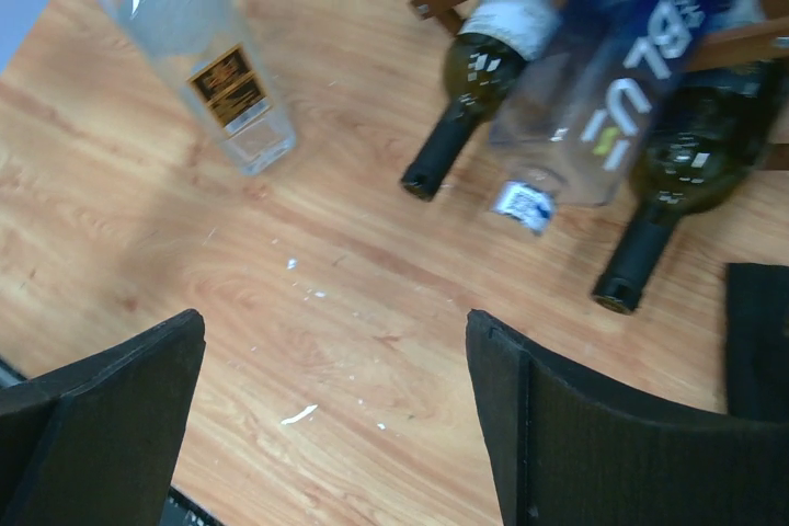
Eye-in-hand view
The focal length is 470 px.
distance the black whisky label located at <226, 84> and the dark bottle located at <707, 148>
12.6 inches
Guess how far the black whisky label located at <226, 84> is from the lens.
13.2 inches
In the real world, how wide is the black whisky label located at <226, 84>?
1.7 inches
